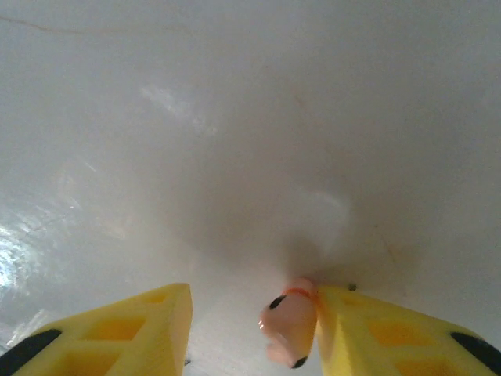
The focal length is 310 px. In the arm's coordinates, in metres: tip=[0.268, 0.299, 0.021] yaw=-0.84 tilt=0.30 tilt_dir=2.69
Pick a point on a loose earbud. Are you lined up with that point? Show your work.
Loose earbud: at (289, 331)
Where the gripper would land: (259, 279)
Offset right in the image ≈ 0.012 m
Offset up in the image ≈ 0.005 m, ignoring height (the point only appears below the landing spot because of the viewpoint)
Image right, in the arm's axes = (cos(yaw), sin(yaw)) = (cos(-0.84), sin(-0.84)) = (0.667, -0.745)
Image up, in the arm's axes = (-sin(yaw), cos(yaw)) = (0.745, 0.667)
Move = offset right × image right + offset up × image up = 0.012 × (0.667, -0.745) + 0.005 × (0.745, 0.667) = (0.012, -0.006) m
Goal = tip + move = (0.268, 0.299) + (0.012, -0.006) = (0.280, 0.293) m
Length of the move = √(0.012² + (-0.006)²) = 0.013 m
Lined up (within 0.02 m)? 0.013 < 0.02, so yes
